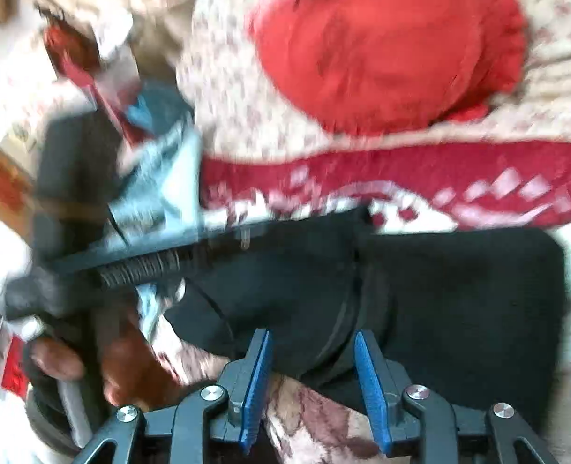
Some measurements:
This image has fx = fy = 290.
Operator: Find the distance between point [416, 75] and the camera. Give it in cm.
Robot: 29.8cm.
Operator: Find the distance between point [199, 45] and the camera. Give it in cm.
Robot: 71.8cm.
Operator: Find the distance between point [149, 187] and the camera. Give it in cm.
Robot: 59.2cm.
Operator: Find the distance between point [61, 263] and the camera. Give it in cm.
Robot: 9.4cm.
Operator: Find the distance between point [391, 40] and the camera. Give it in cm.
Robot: 28.1cm.
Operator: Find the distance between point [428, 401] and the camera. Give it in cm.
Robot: 6.5cm.
